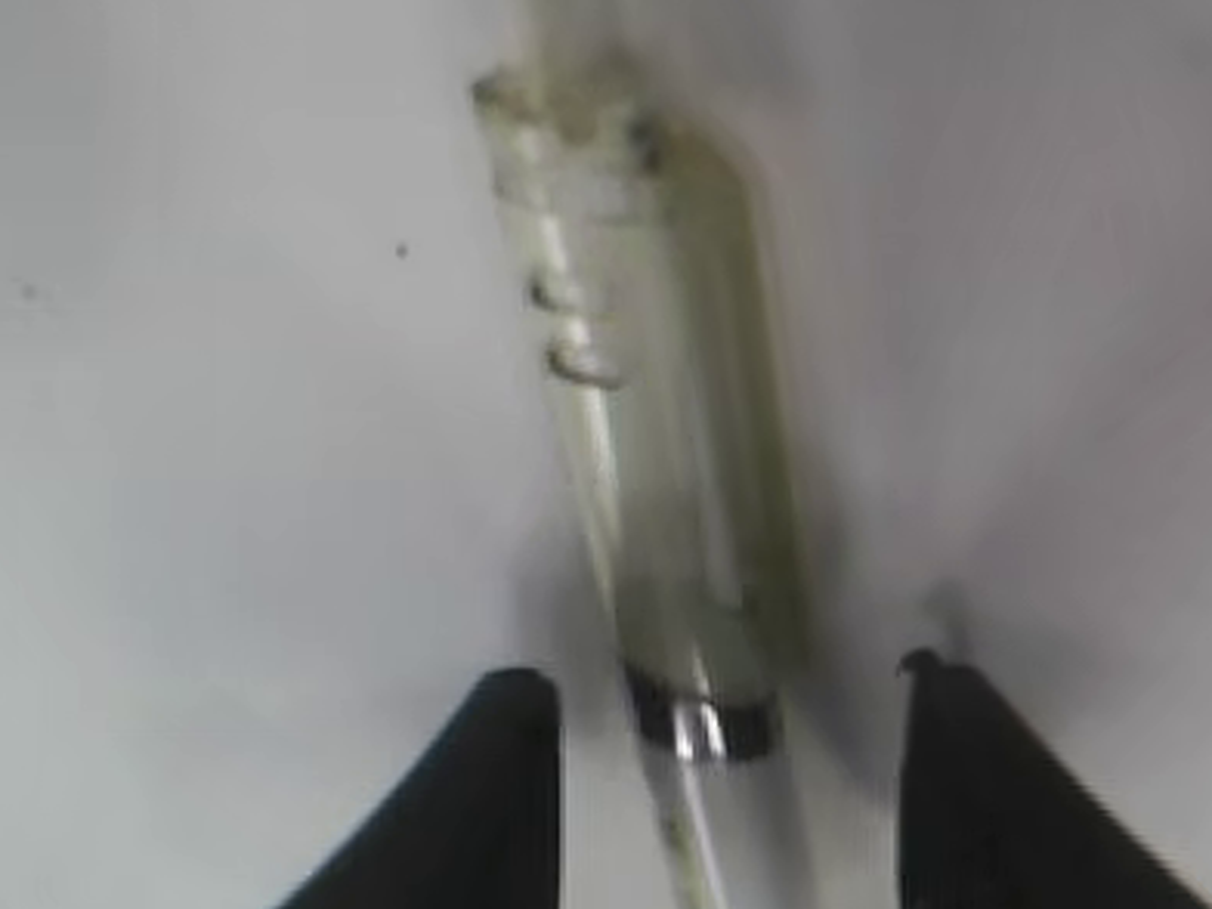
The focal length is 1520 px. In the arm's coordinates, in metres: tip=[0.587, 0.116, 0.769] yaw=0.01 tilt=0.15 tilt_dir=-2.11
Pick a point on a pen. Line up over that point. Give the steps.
Pen: pixel (675, 462)
Spot straight below the gripper: (732, 780)
Error right in the picture ≈ -0.004 m
Error up in the picture ≈ 0.031 m
Picture right, in the arm's axes = (cos(yaw), sin(yaw)) = (cos(0.01), sin(0.01)) = (1.000, 0.010)
Picture up, in the arm's axes = (-sin(yaw), cos(yaw)) = (-0.010, 1.000)
Move = error right · picture right + error up · picture up = -0.004 · (1.000, 0.010) + 0.031 · (-0.010, 1.000) = (-0.004, 0.031) m
Target = tip + move = (0.587, 0.116) + (-0.004, 0.031) = (0.583, 0.147) m
Length of the move = √((-0.004)² + 0.031²) = 0.031 m
Already lined up (within 0.02 m)? 0.031 ≥ 0.02, so no
